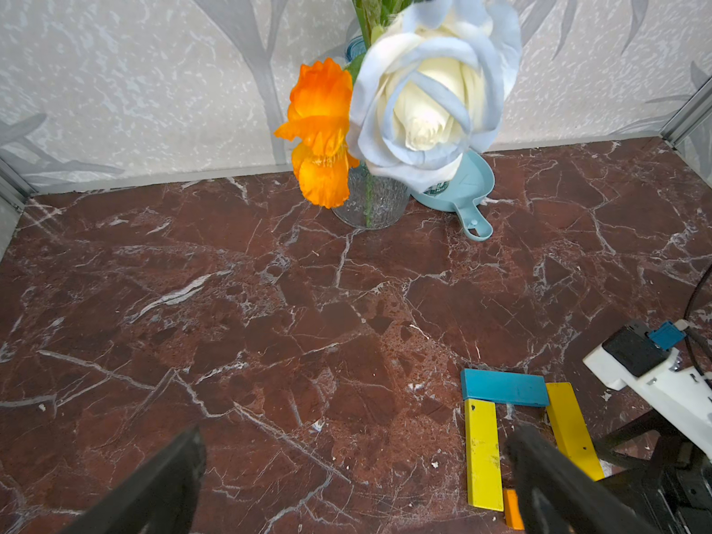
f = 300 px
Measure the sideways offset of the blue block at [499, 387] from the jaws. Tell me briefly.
Around 15.6 centimetres right.
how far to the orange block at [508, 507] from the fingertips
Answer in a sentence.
I'd put it at 28.1 centimetres.
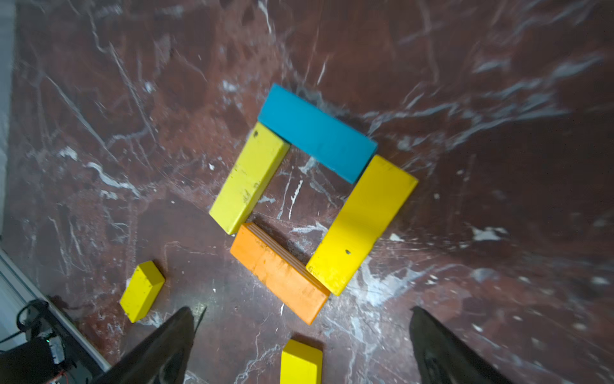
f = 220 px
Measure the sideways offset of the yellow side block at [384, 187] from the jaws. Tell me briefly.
Around 5.3 centimetres right.
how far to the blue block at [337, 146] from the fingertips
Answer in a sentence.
I'd put it at 10.0 centimetres.
